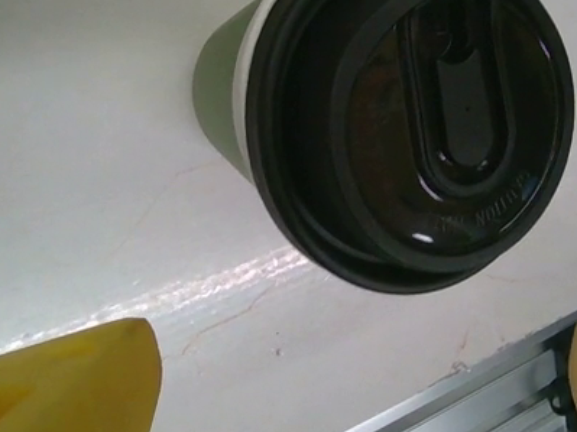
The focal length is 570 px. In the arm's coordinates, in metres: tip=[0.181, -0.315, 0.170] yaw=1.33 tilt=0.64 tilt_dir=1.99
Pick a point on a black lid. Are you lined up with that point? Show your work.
Black lid: at (409, 106)
Spot straight below the gripper: (169, 201)
Offset right in the image ≈ 0.025 m
Offset up in the image ≈ 0.039 m
Image right, in the arm's axes = (cos(yaw), sin(yaw)) = (cos(1.33), sin(1.33)) = (0.238, 0.971)
Image up, in the arm's axes = (-sin(yaw), cos(yaw)) = (-0.971, 0.238)
Move = offset right × image right + offset up × image up = 0.025 × (0.238, 0.971) + 0.039 × (-0.971, 0.238) = (-0.032, 0.034) m
New position = tip + move = (0.181, -0.315) + (-0.032, 0.034) = (0.149, -0.281) m
Distance to move = √((-0.032)² + 0.034²) = 0.047 m
Lined up (within 0.02 m)? 0.047 ≥ 0.02, so no
